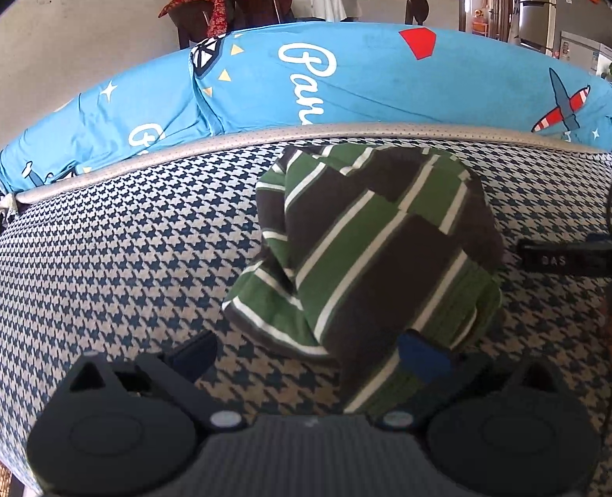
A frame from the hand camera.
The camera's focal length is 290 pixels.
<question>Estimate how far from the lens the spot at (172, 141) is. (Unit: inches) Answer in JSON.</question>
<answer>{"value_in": 17.2}</answer>
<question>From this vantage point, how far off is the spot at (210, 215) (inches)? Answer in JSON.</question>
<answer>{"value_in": 12.5}</answer>
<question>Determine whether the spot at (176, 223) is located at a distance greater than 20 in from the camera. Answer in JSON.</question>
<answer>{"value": false}</answer>
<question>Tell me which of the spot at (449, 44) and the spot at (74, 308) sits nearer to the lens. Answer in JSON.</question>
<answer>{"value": "spot at (74, 308)"}</answer>
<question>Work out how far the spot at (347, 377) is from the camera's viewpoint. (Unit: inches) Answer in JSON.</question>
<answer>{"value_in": 5.9}</answer>
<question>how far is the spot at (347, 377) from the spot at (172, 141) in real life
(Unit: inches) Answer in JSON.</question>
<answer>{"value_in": 18.1}</answer>
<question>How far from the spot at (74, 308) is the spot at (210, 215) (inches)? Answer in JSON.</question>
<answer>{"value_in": 8.0}</answer>
